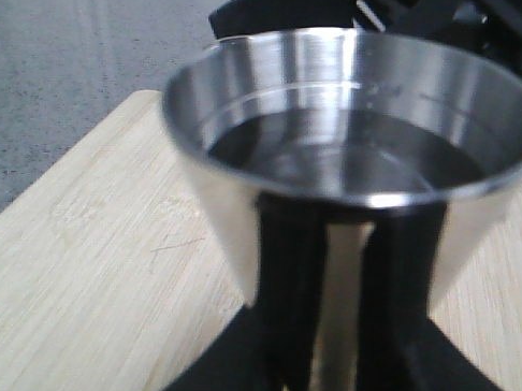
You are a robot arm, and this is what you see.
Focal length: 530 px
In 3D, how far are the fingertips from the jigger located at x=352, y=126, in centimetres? 4.9 centimetres
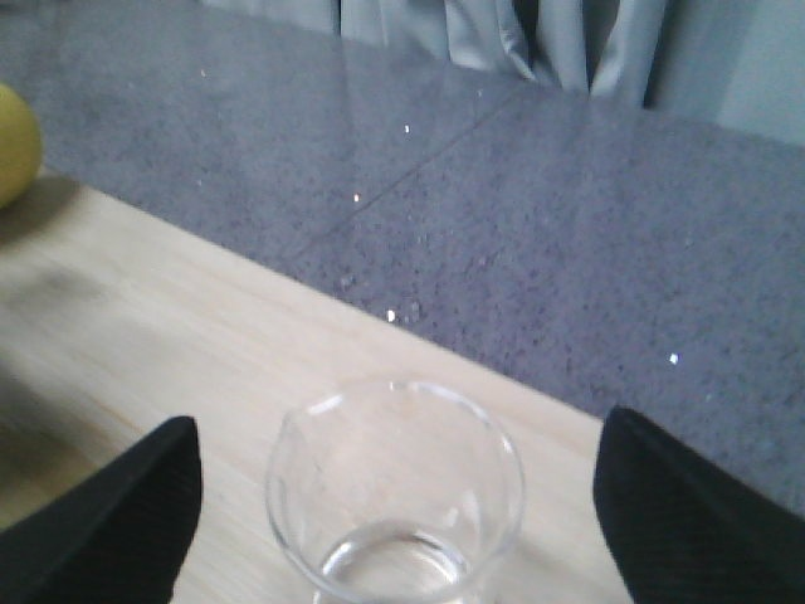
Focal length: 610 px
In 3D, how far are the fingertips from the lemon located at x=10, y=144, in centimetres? 25.0 centimetres
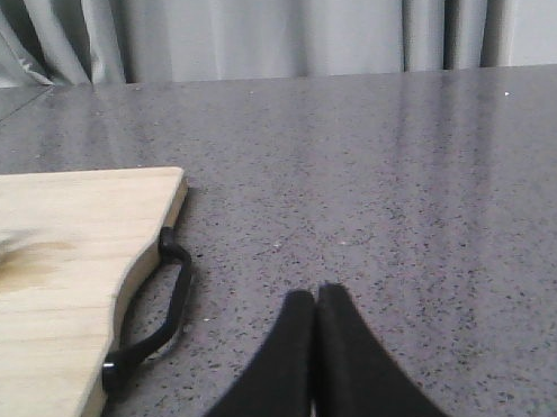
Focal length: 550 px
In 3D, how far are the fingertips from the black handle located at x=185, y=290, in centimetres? 16.4 centimetres
